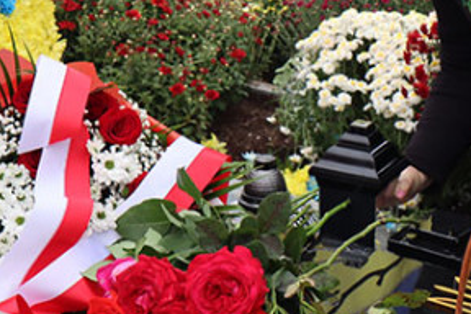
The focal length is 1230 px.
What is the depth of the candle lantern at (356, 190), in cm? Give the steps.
Edge pixels: (353, 124), (353, 236)
Physical span ≈ 25.4 cm
Span in the image = 236 - 124 = 112 px
Depth = focal length · physical span / span in the image = 1230 · 25.4 / 112 = 278.9 cm
